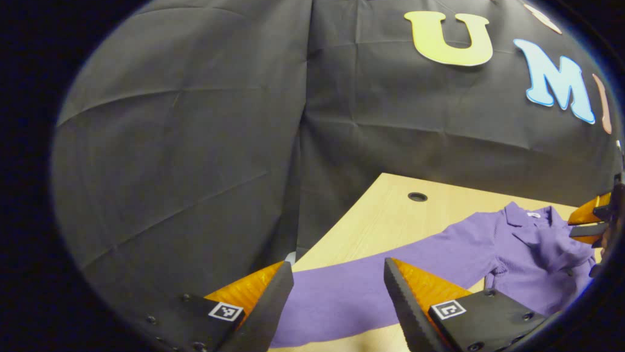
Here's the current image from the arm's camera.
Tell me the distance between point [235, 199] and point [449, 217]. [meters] I'd say 0.425 meters.
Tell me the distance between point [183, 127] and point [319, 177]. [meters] I'd say 0.404 meters.
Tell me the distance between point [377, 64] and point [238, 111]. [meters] I'd say 0.331 meters.
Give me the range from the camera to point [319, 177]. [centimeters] About 57.6 centimeters.
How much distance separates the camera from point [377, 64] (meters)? I'd say 0.363 meters.
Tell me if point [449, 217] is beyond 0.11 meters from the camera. Yes
